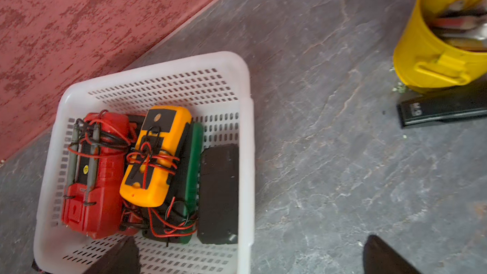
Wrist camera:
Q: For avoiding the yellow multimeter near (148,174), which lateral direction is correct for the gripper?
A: right
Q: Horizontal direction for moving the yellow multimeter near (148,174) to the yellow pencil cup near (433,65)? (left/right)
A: right
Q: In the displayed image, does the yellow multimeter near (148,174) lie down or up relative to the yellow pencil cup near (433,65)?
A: down
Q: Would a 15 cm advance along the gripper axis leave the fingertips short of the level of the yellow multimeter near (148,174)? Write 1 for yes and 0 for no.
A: 1
